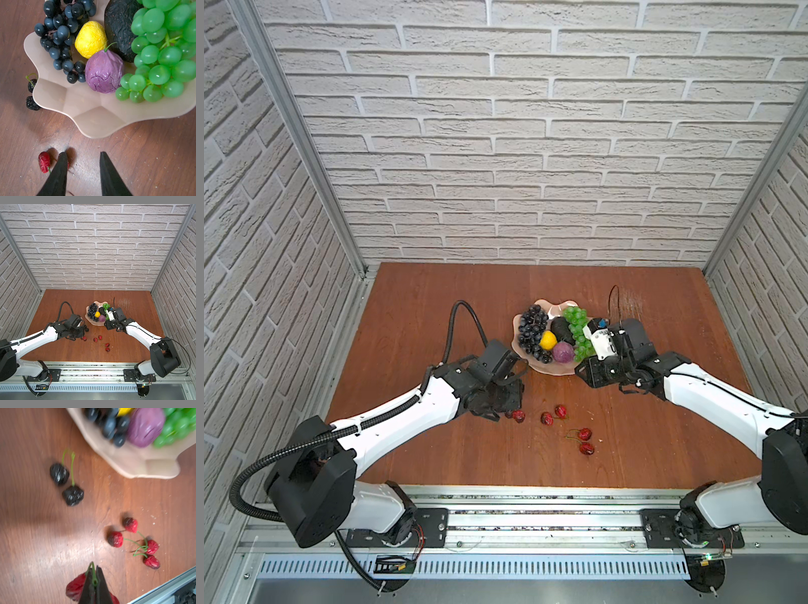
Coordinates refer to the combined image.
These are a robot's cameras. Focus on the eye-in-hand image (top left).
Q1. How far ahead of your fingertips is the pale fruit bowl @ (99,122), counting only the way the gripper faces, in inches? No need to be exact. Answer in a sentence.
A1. In the gripper's forward direction, the gap from the tips to the pale fruit bowl @ (99,122) measures 2 in.

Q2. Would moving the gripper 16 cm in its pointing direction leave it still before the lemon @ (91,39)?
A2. no

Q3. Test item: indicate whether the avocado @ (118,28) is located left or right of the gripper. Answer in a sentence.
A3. With the gripper as reference, the avocado @ (118,28) sits to the right.

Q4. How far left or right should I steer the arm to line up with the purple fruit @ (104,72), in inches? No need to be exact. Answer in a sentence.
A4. The side-to-side move that centers the gripper on the purple fruit @ (104,72) is 1 in right.

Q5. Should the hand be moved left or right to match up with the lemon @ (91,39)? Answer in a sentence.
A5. The lateral correction needed for the lemon @ (91,39) is to the right.

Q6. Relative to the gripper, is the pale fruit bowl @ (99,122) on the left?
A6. no

